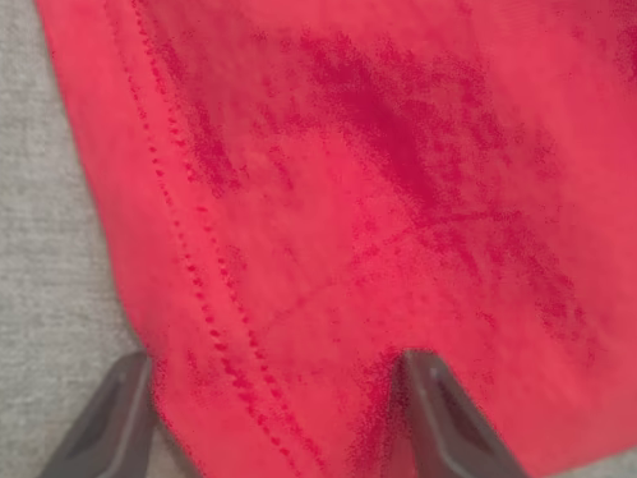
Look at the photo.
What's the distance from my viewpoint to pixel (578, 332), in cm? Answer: 10.9 cm
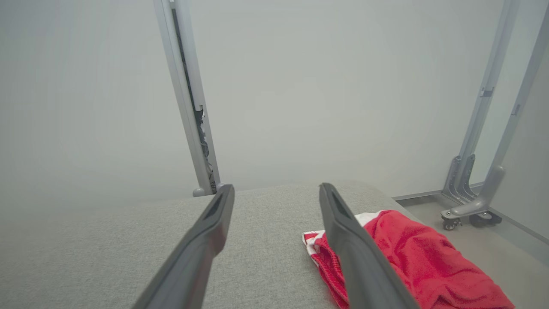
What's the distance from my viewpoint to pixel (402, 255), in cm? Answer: 21.4 cm
